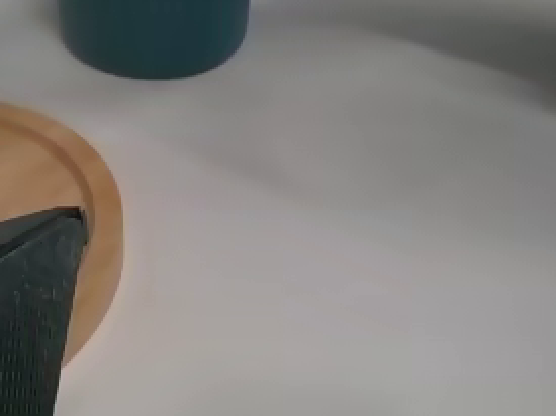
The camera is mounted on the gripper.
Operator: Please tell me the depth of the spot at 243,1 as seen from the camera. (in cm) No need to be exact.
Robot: 32
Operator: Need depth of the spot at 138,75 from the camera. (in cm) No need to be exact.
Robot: 31
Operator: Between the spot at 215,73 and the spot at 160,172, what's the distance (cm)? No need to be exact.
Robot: 6
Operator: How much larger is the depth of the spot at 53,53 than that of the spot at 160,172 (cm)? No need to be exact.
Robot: 5
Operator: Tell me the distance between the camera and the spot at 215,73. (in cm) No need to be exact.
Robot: 32
